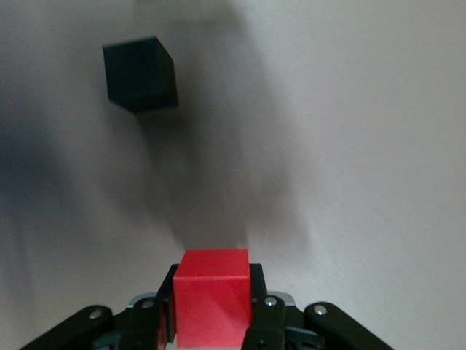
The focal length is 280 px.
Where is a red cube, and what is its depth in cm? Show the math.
Position in the image: (212, 278)
Edges: (174, 300), (251, 297)
Size in the image = sqrt((251 - 174)**2 + (300 - 297)**2) = 77 px
Real size ~ 3.4 cm
Distance = focal length * real size / size in the image = 280 * 3.4 / 77 = 12.4 cm
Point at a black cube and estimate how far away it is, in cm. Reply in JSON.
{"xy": [140, 68], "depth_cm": 15.1}
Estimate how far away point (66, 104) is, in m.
0.203
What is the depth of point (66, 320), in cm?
10.5
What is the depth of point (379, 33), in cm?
18.4
